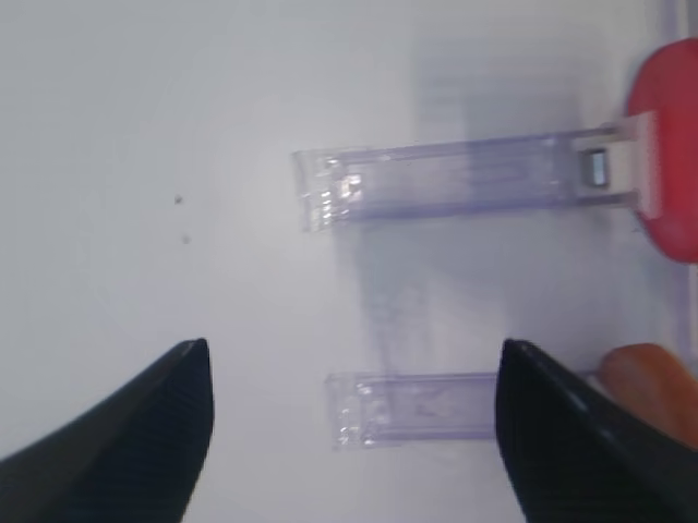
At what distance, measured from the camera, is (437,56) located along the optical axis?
24.5 centimetres

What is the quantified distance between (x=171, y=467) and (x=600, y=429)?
7.2 centimetres

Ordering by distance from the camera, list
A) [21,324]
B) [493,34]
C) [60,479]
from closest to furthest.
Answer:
[60,479] → [493,34] → [21,324]

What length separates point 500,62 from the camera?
0.242m

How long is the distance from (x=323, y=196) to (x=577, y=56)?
0.130 meters

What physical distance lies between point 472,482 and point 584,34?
22.1 centimetres

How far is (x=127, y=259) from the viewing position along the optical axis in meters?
0.276

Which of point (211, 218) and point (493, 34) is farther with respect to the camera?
point (211, 218)

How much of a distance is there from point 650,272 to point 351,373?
0.150m

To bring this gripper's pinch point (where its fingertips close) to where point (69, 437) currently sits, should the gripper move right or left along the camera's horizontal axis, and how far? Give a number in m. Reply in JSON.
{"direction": "left", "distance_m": 0.041}

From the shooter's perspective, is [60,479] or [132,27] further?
[132,27]

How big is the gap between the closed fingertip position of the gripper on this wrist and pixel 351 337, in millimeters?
151

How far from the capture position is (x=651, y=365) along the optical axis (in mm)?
196

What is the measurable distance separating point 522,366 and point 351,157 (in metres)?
0.168

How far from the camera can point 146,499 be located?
0.086m

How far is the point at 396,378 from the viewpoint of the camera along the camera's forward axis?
0.271 meters

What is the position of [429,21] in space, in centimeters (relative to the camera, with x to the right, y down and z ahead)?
(3.6, -9.8, 24.3)

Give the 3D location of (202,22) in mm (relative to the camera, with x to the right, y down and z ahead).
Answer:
(-70, -101, 253)

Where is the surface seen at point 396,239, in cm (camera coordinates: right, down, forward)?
(2.3, 0.1, 26.0)

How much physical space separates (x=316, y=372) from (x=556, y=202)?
14.4 cm

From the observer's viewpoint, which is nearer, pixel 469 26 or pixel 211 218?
pixel 469 26

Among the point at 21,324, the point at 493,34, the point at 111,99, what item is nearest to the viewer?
the point at 493,34

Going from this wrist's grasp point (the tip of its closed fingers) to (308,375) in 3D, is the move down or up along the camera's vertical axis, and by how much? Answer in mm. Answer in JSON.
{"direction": "down", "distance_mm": 43}

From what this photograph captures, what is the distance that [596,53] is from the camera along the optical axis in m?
0.237

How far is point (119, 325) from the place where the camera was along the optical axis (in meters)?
0.283

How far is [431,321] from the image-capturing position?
0.868ft

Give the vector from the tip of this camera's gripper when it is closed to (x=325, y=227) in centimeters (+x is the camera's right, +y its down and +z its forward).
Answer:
(-1.3, -3.3, 14.2)
